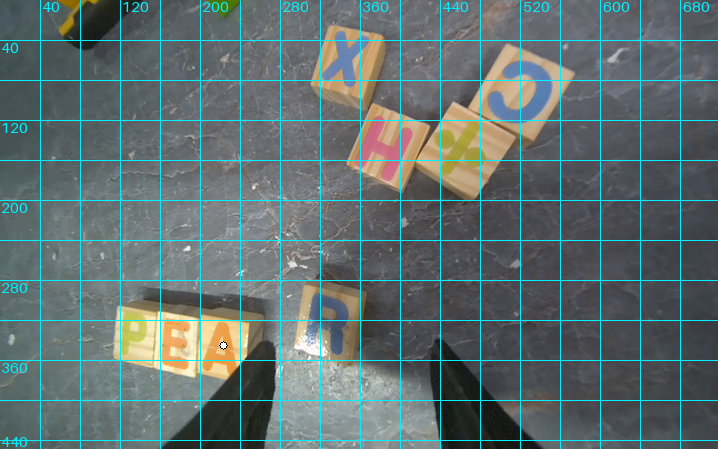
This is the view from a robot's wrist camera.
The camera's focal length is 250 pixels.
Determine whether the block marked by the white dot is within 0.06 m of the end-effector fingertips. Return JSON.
{"estimate": false}
